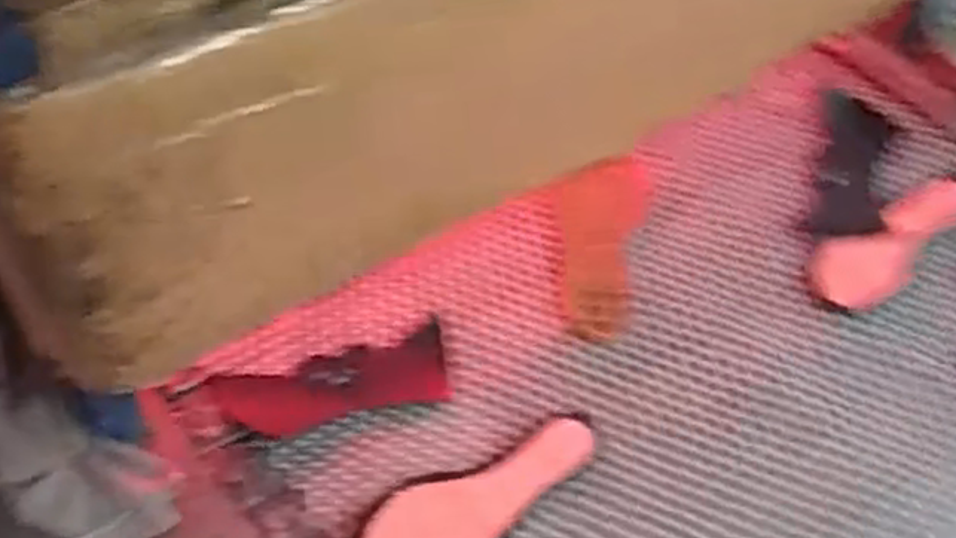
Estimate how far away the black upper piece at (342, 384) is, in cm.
92.4
